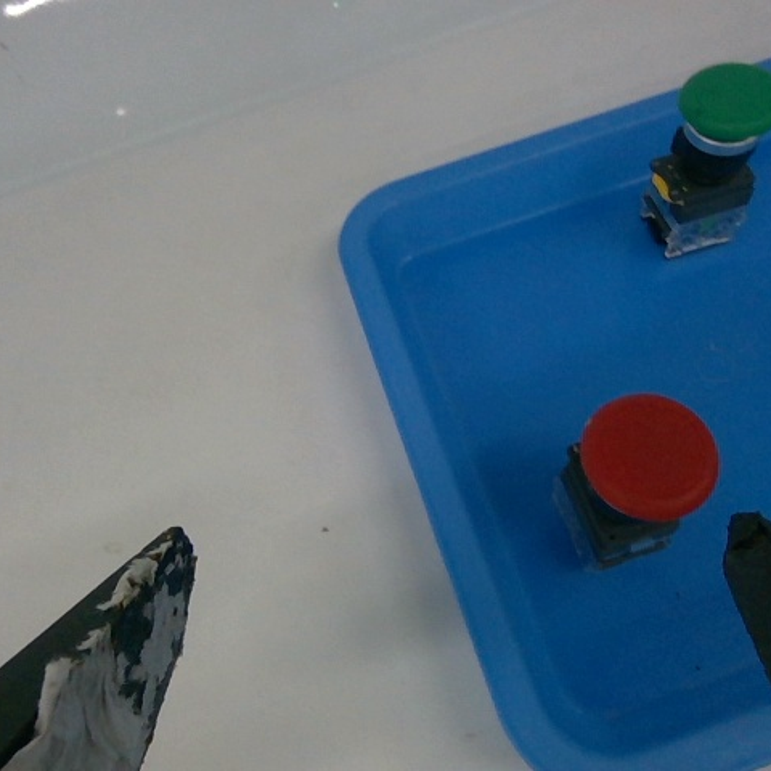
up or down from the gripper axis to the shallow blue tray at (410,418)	down
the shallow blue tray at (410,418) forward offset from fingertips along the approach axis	13.9cm
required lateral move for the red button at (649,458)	right
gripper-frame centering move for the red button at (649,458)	right 6.1cm and down 3.7cm
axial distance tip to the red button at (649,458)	7.6cm
